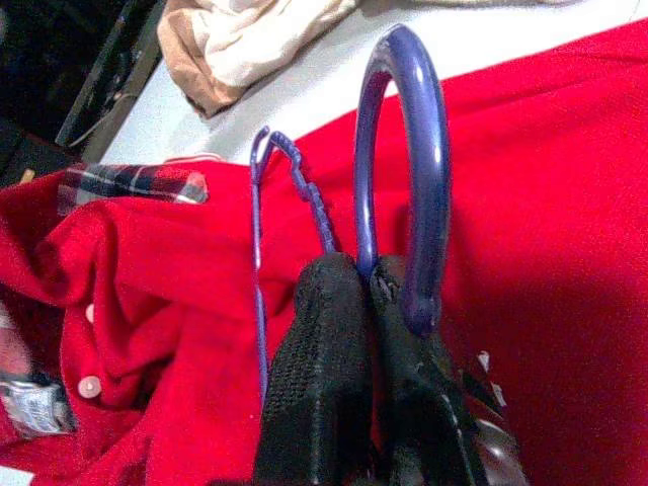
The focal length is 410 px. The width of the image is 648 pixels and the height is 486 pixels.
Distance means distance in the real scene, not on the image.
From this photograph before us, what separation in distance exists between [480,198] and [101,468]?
188mm

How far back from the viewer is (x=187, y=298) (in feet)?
0.575

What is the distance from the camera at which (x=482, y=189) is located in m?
0.136

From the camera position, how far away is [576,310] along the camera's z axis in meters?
0.109

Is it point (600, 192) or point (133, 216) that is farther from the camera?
point (133, 216)

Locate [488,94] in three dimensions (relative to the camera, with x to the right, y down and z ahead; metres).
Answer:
(0.060, -0.056, 0.153)

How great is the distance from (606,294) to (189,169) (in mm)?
220

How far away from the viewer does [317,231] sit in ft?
0.442

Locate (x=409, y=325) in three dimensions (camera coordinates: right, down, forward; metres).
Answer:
(0.013, 0.013, 0.067)

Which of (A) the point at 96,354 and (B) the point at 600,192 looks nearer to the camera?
(B) the point at 600,192

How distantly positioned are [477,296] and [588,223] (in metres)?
0.037

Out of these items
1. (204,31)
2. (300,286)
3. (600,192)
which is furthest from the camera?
(204,31)

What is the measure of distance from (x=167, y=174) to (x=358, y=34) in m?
0.153

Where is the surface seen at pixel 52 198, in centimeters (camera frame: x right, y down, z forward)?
(-15.2, -2.5, 22.6)

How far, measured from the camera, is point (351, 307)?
0.235ft

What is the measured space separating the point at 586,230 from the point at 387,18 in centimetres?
19.9

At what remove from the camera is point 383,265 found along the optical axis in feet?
0.284

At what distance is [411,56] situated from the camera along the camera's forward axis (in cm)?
6.1

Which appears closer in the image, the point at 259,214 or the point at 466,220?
the point at 466,220

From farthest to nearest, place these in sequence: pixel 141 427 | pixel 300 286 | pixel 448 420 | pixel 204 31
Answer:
pixel 204 31 → pixel 141 427 → pixel 300 286 → pixel 448 420

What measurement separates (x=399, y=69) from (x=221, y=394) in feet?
0.448

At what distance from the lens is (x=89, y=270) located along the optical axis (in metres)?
0.191

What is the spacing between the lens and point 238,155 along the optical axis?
0.318 metres
